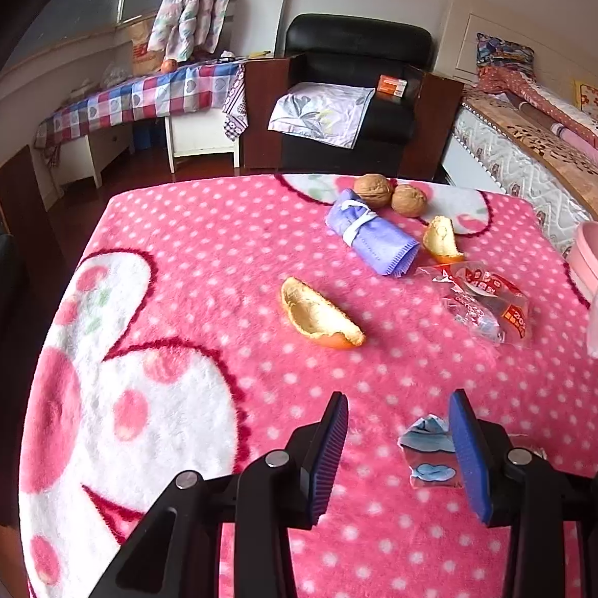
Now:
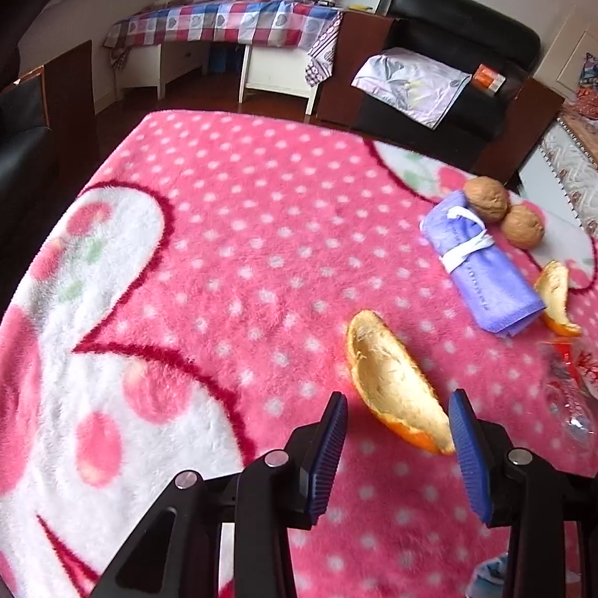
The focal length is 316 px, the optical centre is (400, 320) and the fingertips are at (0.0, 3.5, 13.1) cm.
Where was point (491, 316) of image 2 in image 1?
[383, 263]
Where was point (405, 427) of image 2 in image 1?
[326, 335]
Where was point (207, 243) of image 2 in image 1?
[182, 271]
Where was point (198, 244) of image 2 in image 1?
[177, 273]
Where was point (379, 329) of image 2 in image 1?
[300, 287]
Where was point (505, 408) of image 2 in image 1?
[412, 323]
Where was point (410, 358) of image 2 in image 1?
[327, 301]
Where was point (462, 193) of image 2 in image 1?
[351, 190]
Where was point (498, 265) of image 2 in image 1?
[380, 228]
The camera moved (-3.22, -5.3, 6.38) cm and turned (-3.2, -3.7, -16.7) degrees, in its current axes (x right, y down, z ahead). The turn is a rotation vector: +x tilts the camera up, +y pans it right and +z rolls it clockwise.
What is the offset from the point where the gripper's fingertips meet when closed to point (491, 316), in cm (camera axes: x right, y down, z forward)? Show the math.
In image 1: (383, 263)
Lens distortion: small
With the camera's turn undone = (383, 263) rotated by (3.2, 3.7, 16.7) degrees = (423, 245)
Shift in y = 245 - 316 = -71 px
Pixels from centre = 245 - 320 = -75 px
Depth = (focal length · move down - pixels from centre · move ahead) / shift = (316 · (-5.3) - (-75) · 6.38) / (-71) = (-1674.8 - (-478.5)) / (-71) = -1196.3 / (-71) = 16.8 cm
Right of the camera ≈ 5.0 cm
Down from the camera ≈ -0.2 cm
From the fingertips = (right, down, depth) - fingertips = (5.0, -0.2, 16.8) - (0.0, 3.5, 13.1) = (5.0, -3.7, 3.7) cm
Between the fingers? no
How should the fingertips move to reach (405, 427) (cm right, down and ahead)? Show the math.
In image 1: (326, 335)
Lens distortion: small
With the camera's turn undone = (326, 335) rotated by (3.2, 3.7, 16.7) degrees = (348, 299)
Shift in y = 299 - 427 = -128 px
Pixels from centre = 299 - 320 = -21 px
Depth = (focal length · move down - pixels from centre · move ahead) / shift = (316 · (-5.3) - (-21) · 6.38) / (-128) = (-1674.8 - (-133.98)) / (-128) = -1540.82 / (-128) = 12.0 cm
Right of the camera = (x - centre x) · depth / focal length = (405 - 400) · 12.0 / 316 = 0.2 cm
Down from the camera = (y - centre y) · depth / focal length = (427 - 320) · 12.0 / 316 = 4.1 cm
From the fingertips = (right, down, depth) - fingertips = (0.2, 4.1, 12.0) - (0.0, 3.5, 13.1) = (0.2, 0.6, -1.1) cm
Between the fingers? yes
